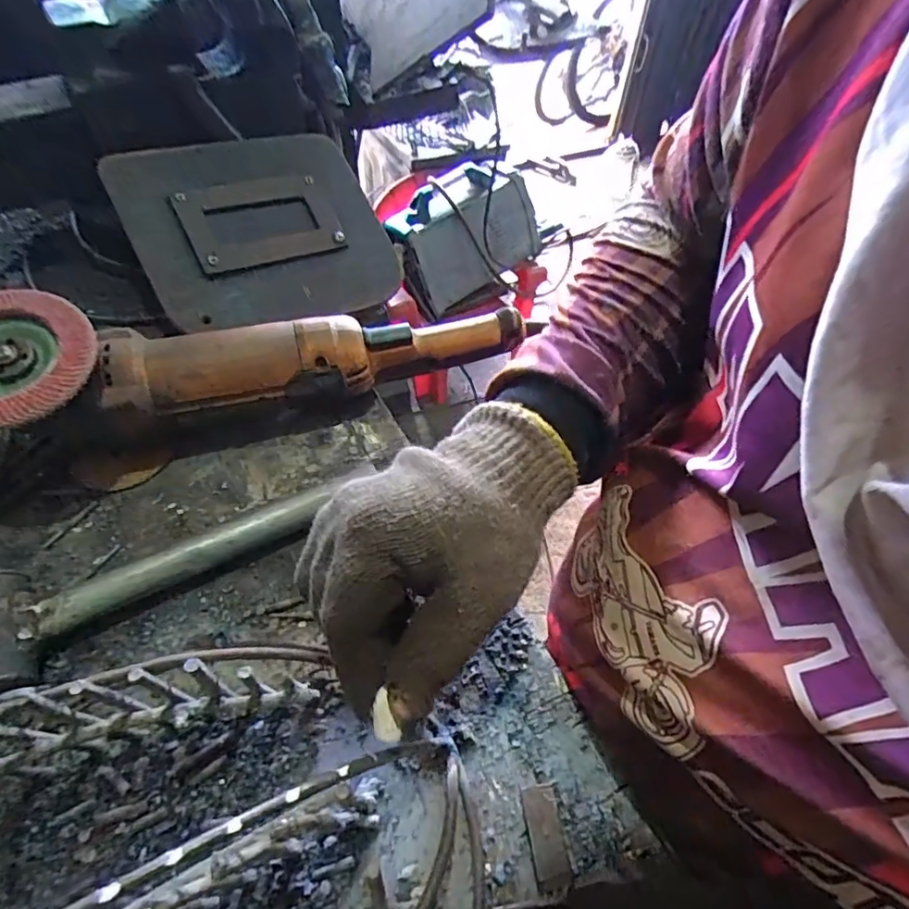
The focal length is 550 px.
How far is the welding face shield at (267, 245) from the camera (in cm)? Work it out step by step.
Edges: (99, 162), (399, 286)
Real size ≈ 29.4 cm
Apparent size = sqrt((399 - 99)^2 + (286 - 162)^2) = 325 px
Distance from the camera = focal length * real size / apparent size = 550 * 29.4 / 325 = 49.8 cm
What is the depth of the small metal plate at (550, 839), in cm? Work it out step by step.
Edges: (536, 784), (557, 894)
Real size ≈ 5.3 cm
Apparent size = sqrt((557 - 536)^2 + (894 - 784)^2) = 112 px
Distance from the camera = focal length * real size / apparent size = 550 * 5.3 / 112 = 26.0 cm
